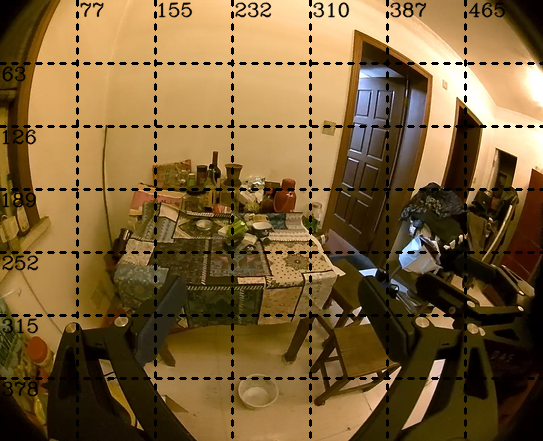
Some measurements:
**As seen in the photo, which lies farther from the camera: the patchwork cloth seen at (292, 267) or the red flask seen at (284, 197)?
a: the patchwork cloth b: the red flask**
b

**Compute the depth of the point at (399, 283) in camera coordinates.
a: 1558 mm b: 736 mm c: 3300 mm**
a

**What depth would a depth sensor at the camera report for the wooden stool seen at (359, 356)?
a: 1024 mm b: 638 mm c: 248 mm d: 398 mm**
b

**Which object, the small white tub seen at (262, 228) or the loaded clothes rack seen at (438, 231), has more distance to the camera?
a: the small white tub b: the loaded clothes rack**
b

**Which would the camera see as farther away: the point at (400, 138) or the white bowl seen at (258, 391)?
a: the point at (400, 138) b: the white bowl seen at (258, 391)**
a

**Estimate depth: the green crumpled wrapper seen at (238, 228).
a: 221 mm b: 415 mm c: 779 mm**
c

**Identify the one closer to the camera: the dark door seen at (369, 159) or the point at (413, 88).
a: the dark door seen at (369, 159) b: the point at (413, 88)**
b

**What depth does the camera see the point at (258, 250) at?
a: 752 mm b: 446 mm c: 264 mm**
a

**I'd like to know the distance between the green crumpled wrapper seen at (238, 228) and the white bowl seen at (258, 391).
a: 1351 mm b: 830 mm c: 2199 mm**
b

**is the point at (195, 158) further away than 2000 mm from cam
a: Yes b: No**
b

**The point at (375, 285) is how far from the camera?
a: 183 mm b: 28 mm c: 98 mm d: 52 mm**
c

